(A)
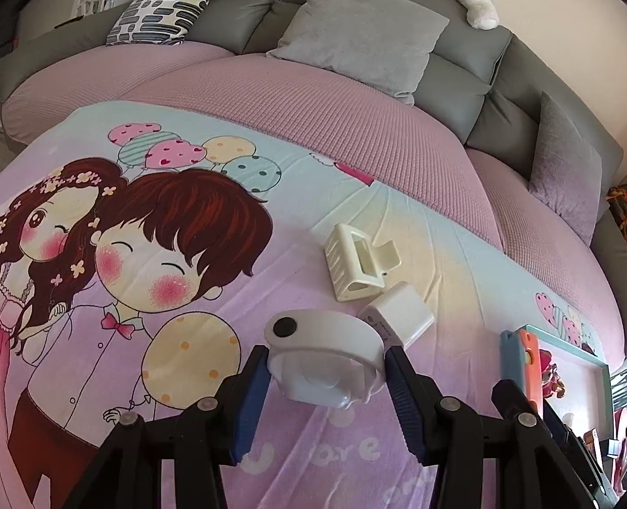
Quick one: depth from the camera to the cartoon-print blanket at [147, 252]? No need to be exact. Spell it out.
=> Seventeen centimetres.
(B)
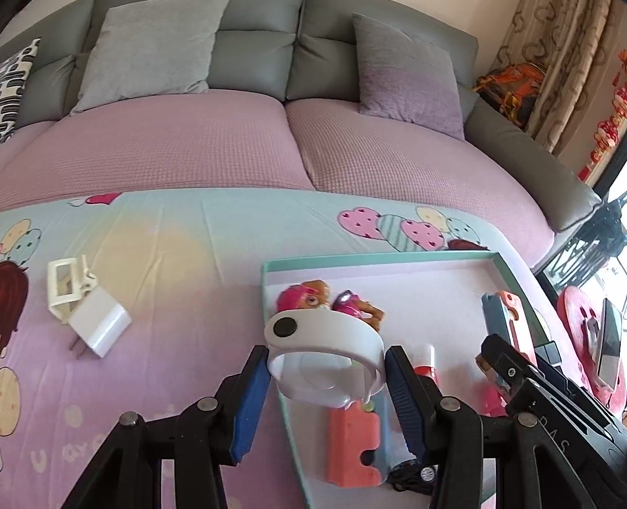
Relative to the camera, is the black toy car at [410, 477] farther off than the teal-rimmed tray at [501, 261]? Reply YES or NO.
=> NO.
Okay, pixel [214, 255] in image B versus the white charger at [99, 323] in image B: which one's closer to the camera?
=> The white charger at [99, 323] in image B.
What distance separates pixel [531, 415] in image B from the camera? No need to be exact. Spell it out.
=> Five centimetres.
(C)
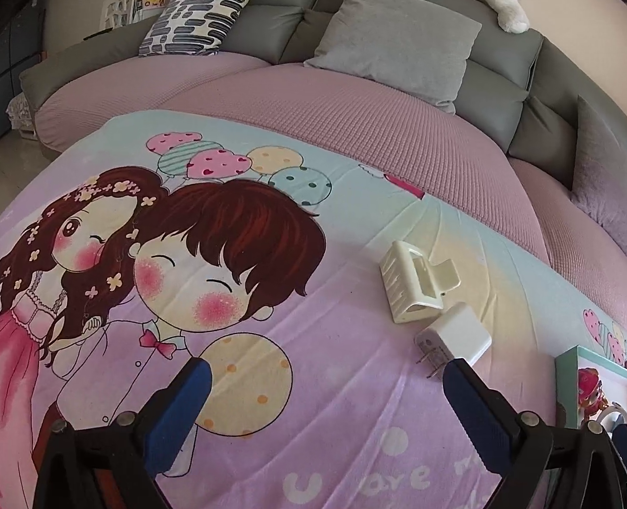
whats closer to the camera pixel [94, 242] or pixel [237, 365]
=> Pixel [237, 365].
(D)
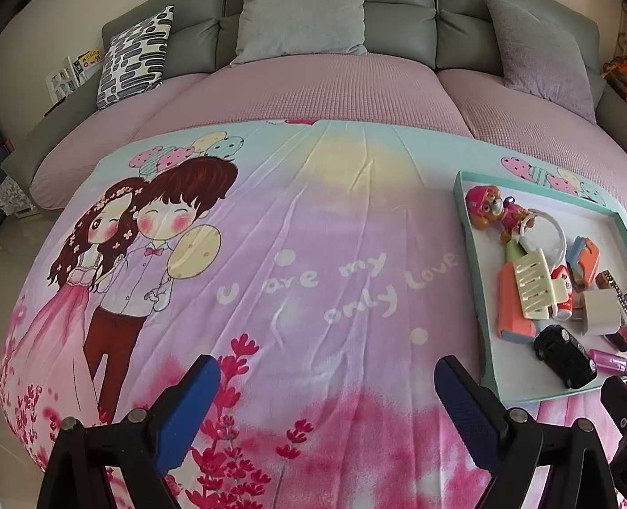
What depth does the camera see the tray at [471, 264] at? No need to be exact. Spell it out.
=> Twenty-one centimetres.
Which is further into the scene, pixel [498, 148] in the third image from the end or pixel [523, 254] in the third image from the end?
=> Pixel [498, 148] in the third image from the end.
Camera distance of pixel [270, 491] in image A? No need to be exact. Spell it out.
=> Eleven centimetres.
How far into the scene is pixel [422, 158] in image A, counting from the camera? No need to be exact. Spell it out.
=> Forty-two centimetres.
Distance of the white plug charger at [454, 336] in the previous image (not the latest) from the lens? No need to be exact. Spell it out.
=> Fifteen centimetres.
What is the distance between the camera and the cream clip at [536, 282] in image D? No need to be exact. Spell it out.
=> Sixteen centimetres.
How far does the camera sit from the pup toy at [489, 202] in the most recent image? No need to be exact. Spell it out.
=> Twenty-three centimetres.
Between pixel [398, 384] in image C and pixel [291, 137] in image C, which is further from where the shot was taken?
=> Pixel [291, 137] in image C.
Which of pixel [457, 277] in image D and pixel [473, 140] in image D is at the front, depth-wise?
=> Pixel [457, 277] in image D.
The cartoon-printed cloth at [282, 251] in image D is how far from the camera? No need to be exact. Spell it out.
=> Twenty-five centimetres.
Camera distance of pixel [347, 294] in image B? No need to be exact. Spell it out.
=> Twenty-one centimetres.
